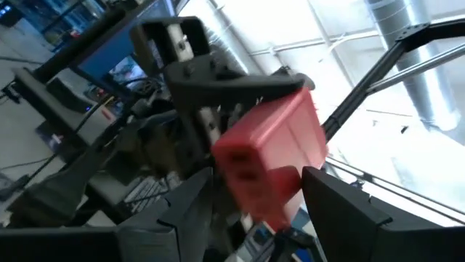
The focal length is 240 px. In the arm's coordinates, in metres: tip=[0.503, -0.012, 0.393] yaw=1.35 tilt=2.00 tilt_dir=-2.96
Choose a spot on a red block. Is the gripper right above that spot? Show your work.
Red block: at (273, 144)
Going straight down, the gripper lands at: (256, 174)
Error right in the picture ≈ -0.003 m
Error up in the picture ≈ -0.010 m, ignoring height (the point only appears above the landing spot because of the viewpoint)
Picture right, in the arm's axes = (cos(yaw), sin(yaw)) = (cos(1.35), sin(1.35)) = (0.219, 0.976)
Picture up, in the arm's axes = (-sin(yaw), cos(yaw)) = (-0.976, 0.219)
Move = error right · picture right + error up · picture up = -0.003 · (0.219, 0.976) + (-0.010) · (-0.976, 0.219) = (0.009, -0.005) m
Goal = tip + move = (0.503, -0.012) + (0.009, -0.005) = (0.512, -0.017) m
Distance to move = √(0.009² + (-0.005)²) = 0.010 m
Lined up (within 0.02 m)? 0.010 < 0.02, so yes
